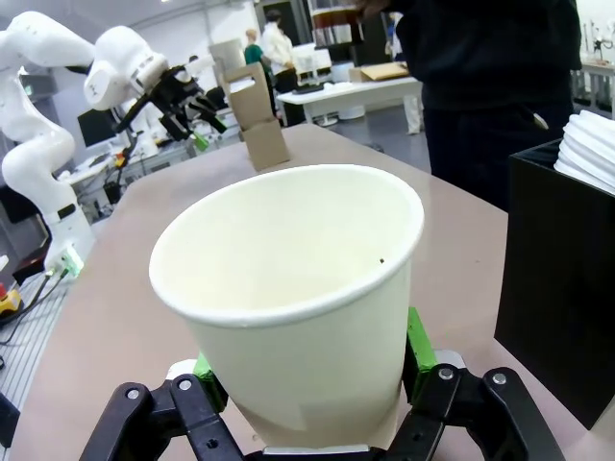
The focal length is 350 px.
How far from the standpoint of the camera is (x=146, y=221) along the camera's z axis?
2.113ft

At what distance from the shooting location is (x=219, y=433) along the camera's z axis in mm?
78

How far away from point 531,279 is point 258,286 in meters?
0.157

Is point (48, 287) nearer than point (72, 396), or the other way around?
point (72, 396)

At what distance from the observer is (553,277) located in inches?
6.28

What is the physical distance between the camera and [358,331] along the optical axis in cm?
7.9

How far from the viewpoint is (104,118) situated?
2727mm

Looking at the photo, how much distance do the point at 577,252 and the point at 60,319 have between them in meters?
0.559

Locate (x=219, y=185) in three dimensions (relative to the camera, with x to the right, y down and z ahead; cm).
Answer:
(-18.5, -11.1, 71.4)

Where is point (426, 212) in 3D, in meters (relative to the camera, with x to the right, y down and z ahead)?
(0.147, -0.032, 0.417)

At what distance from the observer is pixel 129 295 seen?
415 mm

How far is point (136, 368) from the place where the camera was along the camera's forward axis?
0.292 m

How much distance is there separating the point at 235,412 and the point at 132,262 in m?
0.357

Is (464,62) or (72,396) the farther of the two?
(464,62)

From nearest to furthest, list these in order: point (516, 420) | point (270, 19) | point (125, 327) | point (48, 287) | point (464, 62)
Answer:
point (516, 420), point (125, 327), point (464, 62), point (48, 287), point (270, 19)

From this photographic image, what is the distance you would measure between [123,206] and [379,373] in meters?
0.850

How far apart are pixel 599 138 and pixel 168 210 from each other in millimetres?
681

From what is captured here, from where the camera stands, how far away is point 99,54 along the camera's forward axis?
56.0 centimetres

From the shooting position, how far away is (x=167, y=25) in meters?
5.357

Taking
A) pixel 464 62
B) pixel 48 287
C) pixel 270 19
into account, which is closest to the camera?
pixel 464 62

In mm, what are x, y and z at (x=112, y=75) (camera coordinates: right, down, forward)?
(-387, -325, 568)

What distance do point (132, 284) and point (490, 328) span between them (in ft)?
1.411

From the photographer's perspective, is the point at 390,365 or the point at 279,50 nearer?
the point at 390,365
